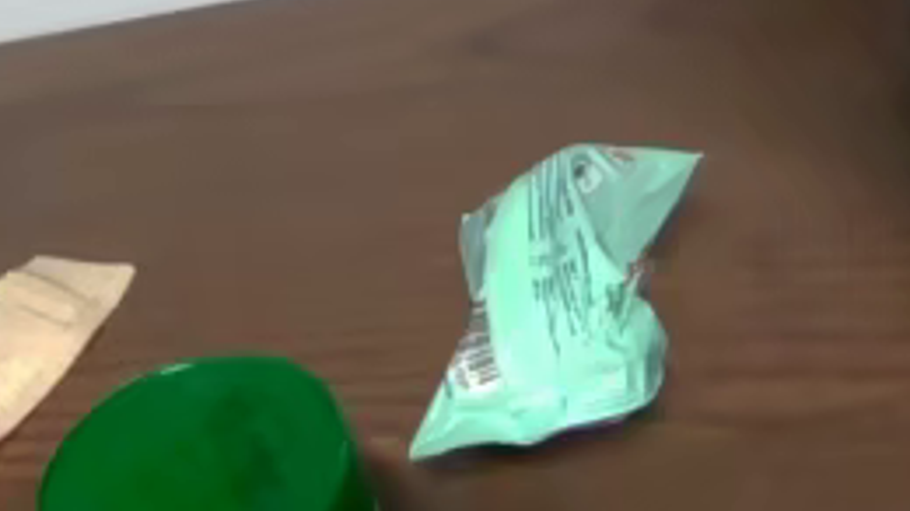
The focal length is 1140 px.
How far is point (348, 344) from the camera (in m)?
0.376
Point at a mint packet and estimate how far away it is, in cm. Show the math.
Pixel: (554, 362)
Edge pixels: (469, 291), (659, 323)
Span in pixels = sqrt((659 - 469)^2 + (323 - 291)^2) = 193 px
True span: about 5.0 cm
Depth = focal length * true span / span in pixels = 1140 * 5.0 / 193 = 29.5 cm
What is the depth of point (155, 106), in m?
0.560
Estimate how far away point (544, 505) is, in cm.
30.2
